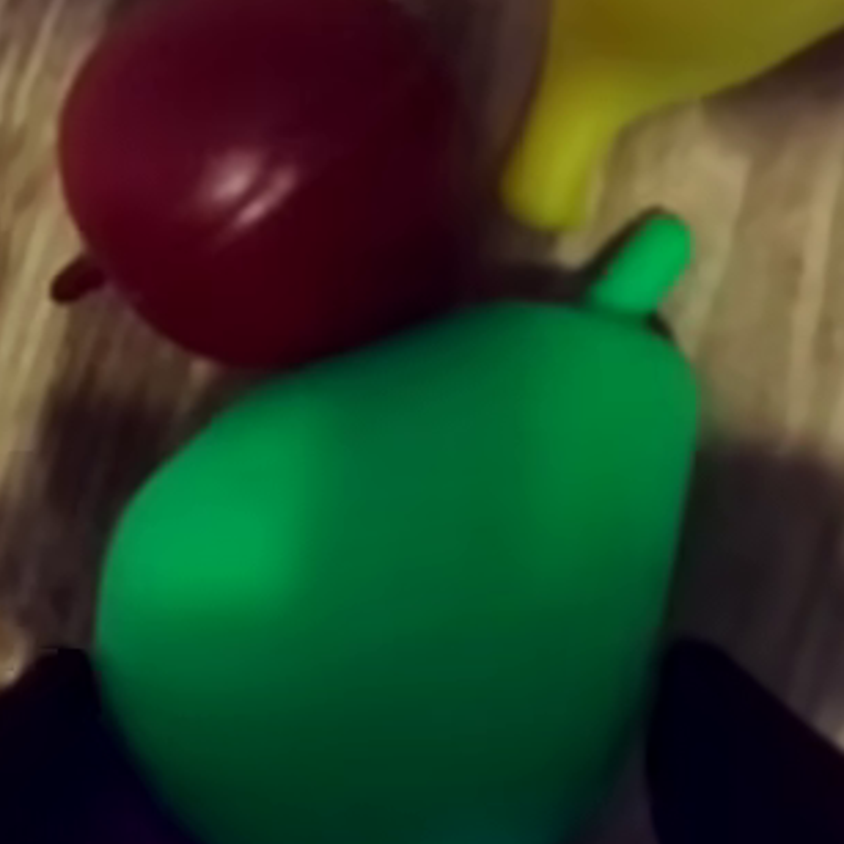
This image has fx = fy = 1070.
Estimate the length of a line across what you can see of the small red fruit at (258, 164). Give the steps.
Physical span ≈ 4.6 cm
Endpoints: (59, 164), (460, 164)
Span in pixels = 460 - 59 = 401 px
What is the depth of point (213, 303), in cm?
11.4
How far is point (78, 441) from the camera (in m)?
0.163
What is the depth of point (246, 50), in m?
0.107
